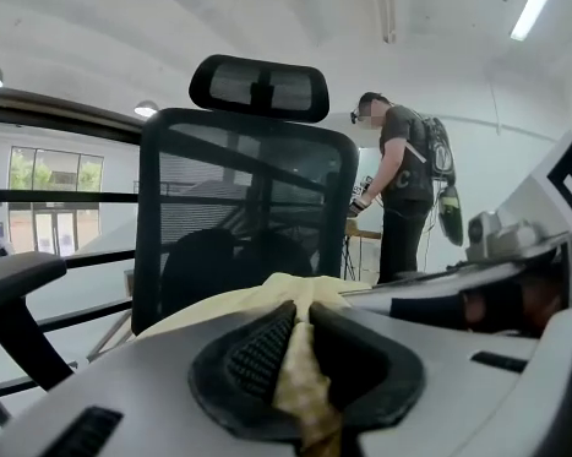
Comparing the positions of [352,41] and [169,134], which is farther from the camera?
[352,41]

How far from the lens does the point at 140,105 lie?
262.7cm

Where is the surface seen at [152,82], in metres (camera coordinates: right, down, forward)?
(-3.339, -3.429, 3.140)

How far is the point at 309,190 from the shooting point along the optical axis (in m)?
0.421

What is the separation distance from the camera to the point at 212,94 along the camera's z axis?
15.00 inches

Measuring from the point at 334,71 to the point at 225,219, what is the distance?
10.620 feet

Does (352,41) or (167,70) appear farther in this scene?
(167,70)

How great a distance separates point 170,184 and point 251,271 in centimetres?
25.3

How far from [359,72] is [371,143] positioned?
2066 millimetres

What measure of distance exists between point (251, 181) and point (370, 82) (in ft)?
9.606

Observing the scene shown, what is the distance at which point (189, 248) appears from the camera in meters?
0.355

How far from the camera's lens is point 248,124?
410 mm

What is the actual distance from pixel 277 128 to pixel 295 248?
30.0cm

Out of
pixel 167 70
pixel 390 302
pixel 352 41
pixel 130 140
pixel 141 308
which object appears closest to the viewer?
pixel 390 302

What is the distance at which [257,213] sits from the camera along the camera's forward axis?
1.300ft

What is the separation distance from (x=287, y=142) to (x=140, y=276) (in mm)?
442

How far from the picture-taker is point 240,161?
39.9 cm

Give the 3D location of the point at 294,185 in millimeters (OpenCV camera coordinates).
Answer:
(19, -99, 417)

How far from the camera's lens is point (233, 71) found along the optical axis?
0.377 metres

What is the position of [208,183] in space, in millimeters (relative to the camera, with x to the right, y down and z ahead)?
(-168, -96, 377)

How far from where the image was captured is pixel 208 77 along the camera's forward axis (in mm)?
353

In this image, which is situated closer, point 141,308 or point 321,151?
point 141,308

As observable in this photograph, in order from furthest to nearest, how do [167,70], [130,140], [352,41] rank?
[167,70] > [352,41] > [130,140]
